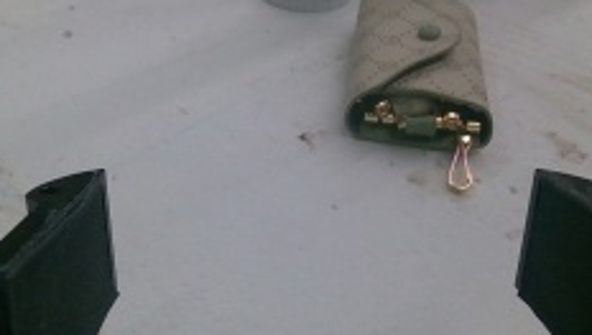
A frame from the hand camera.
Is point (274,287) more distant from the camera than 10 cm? yes
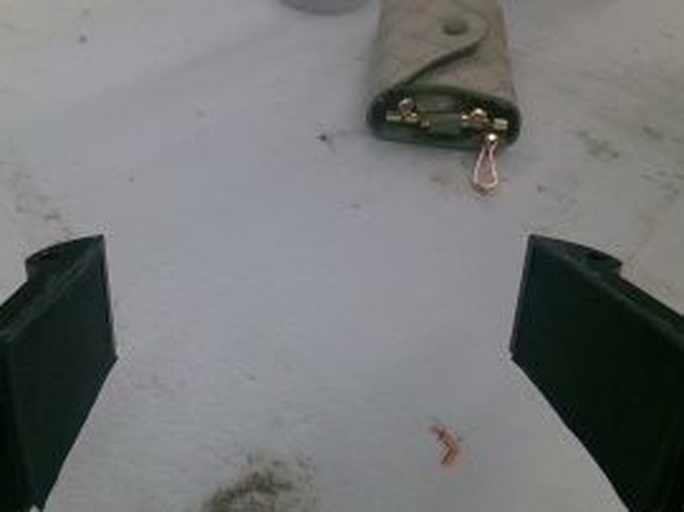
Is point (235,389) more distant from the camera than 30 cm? no
